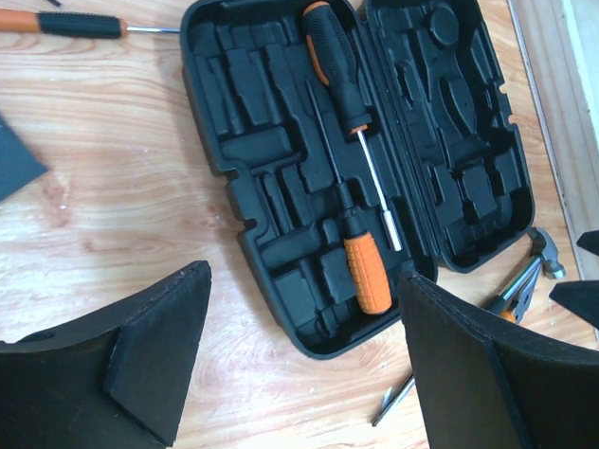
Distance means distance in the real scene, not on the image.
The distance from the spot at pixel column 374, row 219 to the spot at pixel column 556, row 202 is 11.7 inches.
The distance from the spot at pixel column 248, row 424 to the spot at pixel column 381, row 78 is 11.0 inches.
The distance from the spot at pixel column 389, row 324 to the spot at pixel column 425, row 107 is 7.8 inches.
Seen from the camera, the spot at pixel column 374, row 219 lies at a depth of 11.7 inches.
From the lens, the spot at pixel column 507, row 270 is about 15.6 inches away.
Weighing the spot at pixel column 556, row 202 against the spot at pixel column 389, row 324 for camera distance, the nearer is the spot at pixel column 389, row 324.
